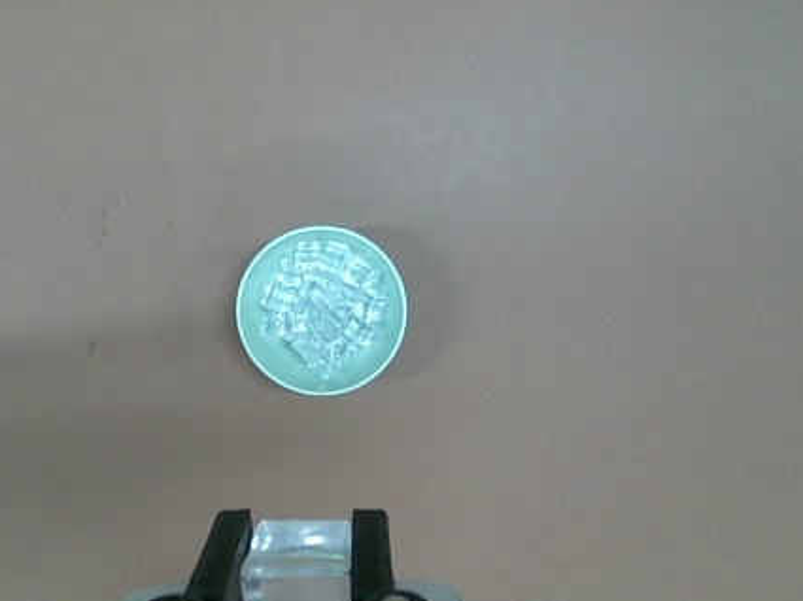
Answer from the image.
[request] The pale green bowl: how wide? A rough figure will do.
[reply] 135 mm
